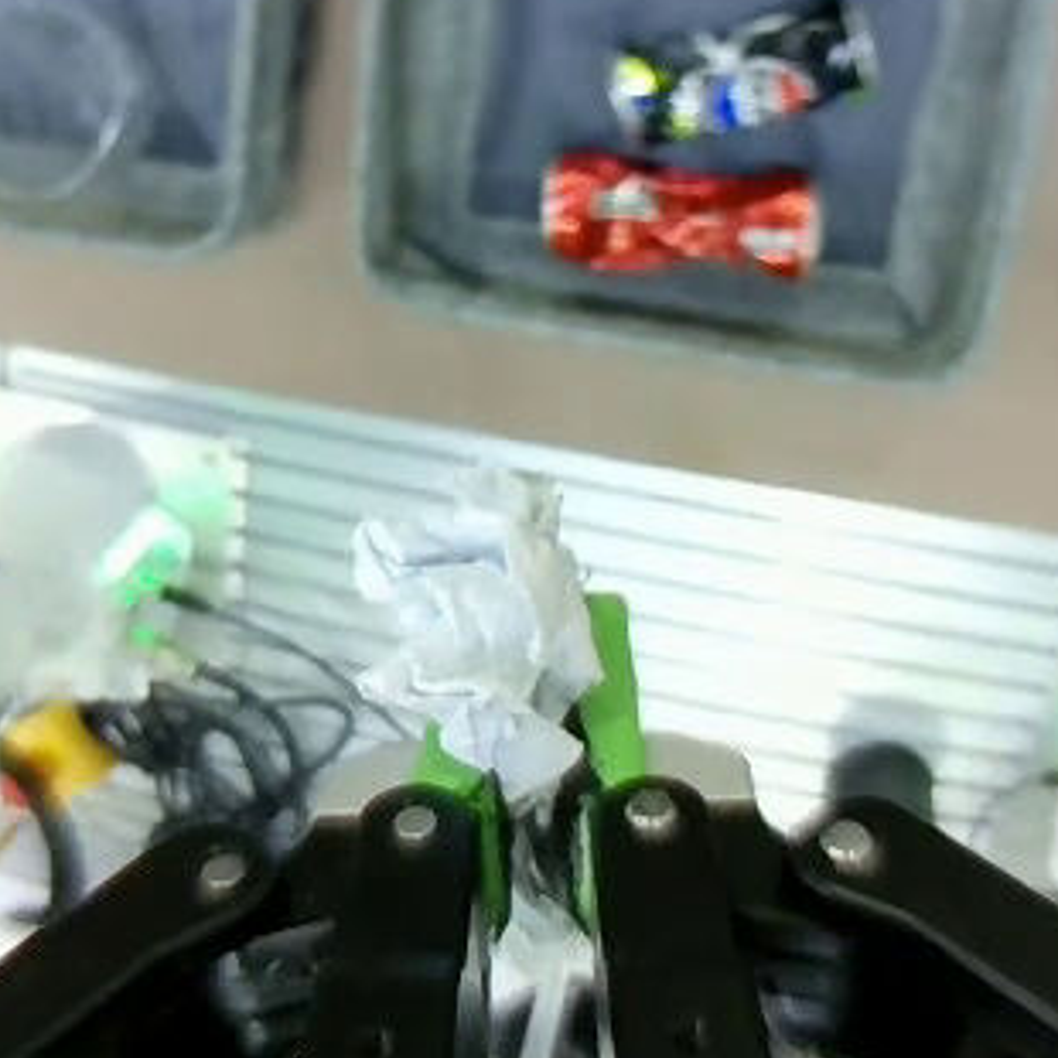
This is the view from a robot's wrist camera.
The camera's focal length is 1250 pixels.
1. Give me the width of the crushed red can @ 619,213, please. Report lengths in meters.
around 0.042 m
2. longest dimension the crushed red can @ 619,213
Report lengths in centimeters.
around 12.2 cm
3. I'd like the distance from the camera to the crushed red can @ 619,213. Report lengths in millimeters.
around 557 mm
